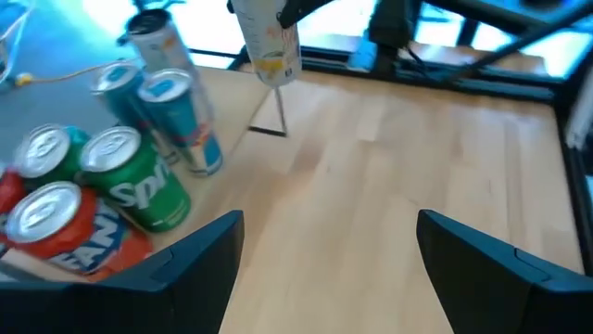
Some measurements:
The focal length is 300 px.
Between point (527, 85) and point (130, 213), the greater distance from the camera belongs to point (527, 85).
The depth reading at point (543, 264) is 6.4 centimetres.
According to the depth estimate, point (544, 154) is 54.8 centimetres from the camera.
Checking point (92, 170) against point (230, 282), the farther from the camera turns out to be point (92, 170).
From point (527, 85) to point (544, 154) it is 18.2 centimetres.
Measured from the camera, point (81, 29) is 280.7 centimetres away.
